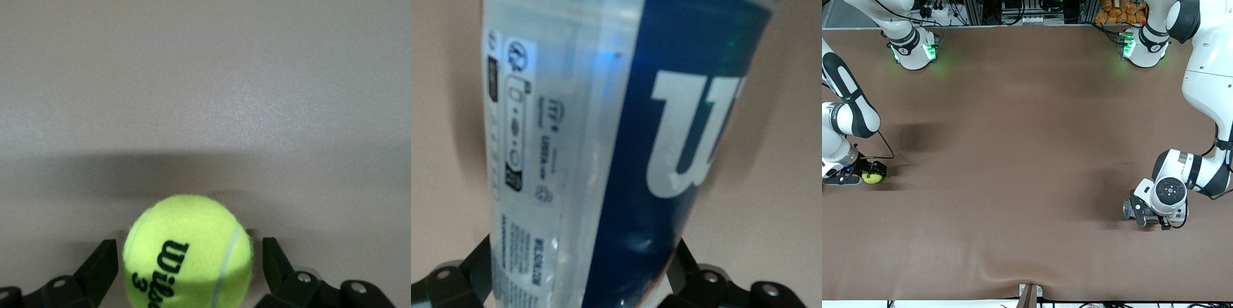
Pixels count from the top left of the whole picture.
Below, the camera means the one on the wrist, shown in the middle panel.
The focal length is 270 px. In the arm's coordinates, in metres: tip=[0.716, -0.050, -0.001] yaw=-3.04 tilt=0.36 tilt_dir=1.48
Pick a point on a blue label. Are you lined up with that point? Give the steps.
Blue label: pixel (635, 127)
Spot straight below the gripper: (587, 238)
Gap right in the image ≈ 0.024 m
Gap up in the image ≈ 0.099 m
Image right, in the arm's axes = (cos(yaw), sin(yaw)) = (cos(-3.04), sin(-3.04)) = (-0.995, -0.101)
Image up, in the arm's axes = (-sin(yaw), cos(yaw)) = (0.101, -0.995)
Move = gap right × image right + gap up × image up = 0.024 × (-0.995, -0.101) + 0.099 × (0.101, -0.995) = (-0.014, -0.101) m
Target = tip + move = (0.716, -0.050) + (-0.014, -0.101) = (0.702, -0.151) m
Distance to move = √((-0.014)² + (-0.101)²) = 0.102 m
Lined up (within 0.02 m)? 0.102 ≥ 0.02, so no
